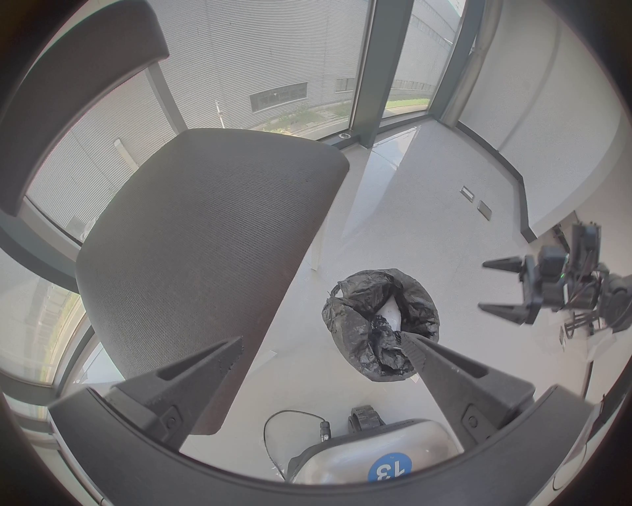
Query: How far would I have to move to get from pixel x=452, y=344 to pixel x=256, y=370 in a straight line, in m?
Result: 0.729 metres.
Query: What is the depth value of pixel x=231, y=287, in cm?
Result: 13.2 centimetres.
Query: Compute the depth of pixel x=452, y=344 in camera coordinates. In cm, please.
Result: 51.0 centimetres.
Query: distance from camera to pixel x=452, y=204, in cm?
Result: 80.7 centimetres.
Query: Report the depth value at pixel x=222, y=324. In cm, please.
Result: 12.1 centimetres.
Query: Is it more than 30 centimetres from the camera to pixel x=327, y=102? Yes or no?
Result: Yes.
